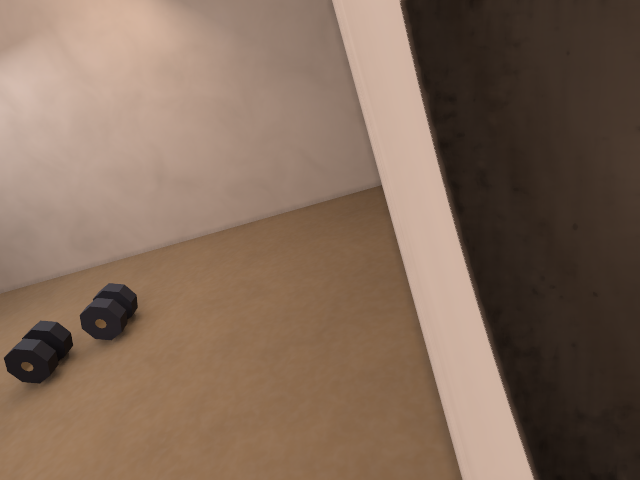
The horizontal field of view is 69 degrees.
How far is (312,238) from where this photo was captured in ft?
10.674

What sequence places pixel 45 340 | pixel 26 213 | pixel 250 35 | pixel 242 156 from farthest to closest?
pixel 26 213 > pixel 242 156 > pixel 250 35 > pixel 45 340

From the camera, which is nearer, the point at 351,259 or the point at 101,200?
the point at 351,259

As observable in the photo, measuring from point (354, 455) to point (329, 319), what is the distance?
0.821m

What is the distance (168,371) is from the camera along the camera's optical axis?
2376 millimetres

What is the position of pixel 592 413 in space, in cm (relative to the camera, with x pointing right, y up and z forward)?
(12.0, -7.6, 20.6)

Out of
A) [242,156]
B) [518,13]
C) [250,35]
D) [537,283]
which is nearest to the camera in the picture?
[518,13]

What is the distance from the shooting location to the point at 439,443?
5.039ft

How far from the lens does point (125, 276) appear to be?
3713 millimetres

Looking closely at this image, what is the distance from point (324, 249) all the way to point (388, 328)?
1.012 meters

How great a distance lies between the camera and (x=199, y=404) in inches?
81.79

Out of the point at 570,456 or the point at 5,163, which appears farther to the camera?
the point at 5,163

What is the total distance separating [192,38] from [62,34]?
3.028ft

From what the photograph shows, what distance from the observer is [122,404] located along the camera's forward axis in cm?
225.1

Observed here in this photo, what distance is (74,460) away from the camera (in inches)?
79.04

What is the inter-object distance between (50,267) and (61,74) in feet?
5.615

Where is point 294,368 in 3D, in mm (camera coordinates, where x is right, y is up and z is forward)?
(-114, -575, 2093)

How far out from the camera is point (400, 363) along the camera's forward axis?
191.5 centimetres

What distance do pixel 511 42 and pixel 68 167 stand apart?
4.161m

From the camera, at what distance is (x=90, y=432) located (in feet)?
7.022

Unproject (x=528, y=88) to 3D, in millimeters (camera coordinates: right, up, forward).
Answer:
(79, 57, 177)

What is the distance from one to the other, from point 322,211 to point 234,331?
1414 millimetres

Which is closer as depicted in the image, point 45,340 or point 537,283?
point 537,283
